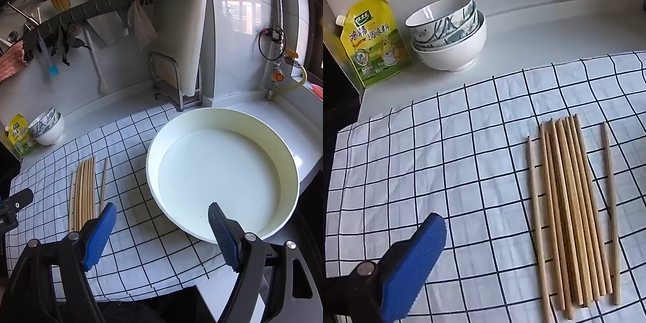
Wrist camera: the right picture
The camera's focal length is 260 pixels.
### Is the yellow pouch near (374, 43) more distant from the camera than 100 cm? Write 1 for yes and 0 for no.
0

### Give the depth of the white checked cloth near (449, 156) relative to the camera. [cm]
Roughly 35.9 cm.

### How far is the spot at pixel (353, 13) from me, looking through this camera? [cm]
Roughly 39.8 cm.

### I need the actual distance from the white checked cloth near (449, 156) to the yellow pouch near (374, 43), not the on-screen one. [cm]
Roughly 30.1 cm.

